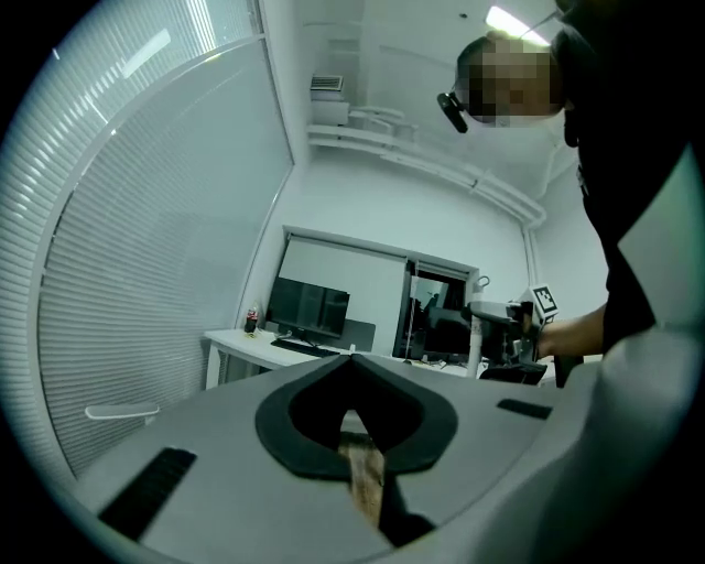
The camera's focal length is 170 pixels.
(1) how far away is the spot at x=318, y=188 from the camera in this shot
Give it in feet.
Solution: About 5.5 ft
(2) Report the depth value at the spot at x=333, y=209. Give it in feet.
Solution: About 5.3 ft
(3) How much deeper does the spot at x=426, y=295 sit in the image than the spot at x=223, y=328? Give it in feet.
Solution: About 2.6 ft
